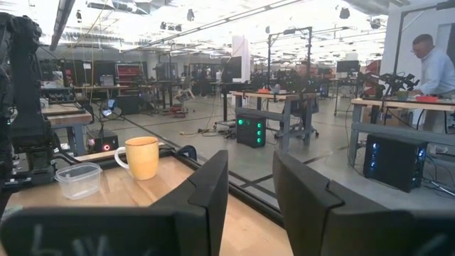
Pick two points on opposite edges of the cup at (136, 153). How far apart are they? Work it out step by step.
Real size ≈ 11.0 cm
Edge pixels: (136, 138), (136, 178)
Size in pixels = 178 - 138 = 40 px
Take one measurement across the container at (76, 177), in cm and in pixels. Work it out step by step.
Real size ≈ 7.9 cm
Edge pixels: (75, 164), (85, 196)
Size in pixels = √((85 - 75)² + (196 - 164)²) = 34 px
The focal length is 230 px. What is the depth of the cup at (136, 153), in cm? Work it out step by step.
Distance from the camera = focal length × real size / size in pixels = 230 × 11.0 / 40 = 63.2 cm
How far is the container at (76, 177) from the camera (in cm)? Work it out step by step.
Distance from the camera = focal length × real size / size in pixels = 230 × 7.9 / 34 = 53.4 cm
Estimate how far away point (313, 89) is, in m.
3.761
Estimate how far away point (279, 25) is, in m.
4.944
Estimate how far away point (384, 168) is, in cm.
258.7
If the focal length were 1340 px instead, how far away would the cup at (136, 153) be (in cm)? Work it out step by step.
Distance from the camera = focal length × real size / size in pixels = 1340 × 11.0 / 40 = 368.5 cm
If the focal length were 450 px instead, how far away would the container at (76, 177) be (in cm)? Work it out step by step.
Distance from the camera = focal length × real size / size in pixels = 450 × 7.9 / 34 = 104.6 cm
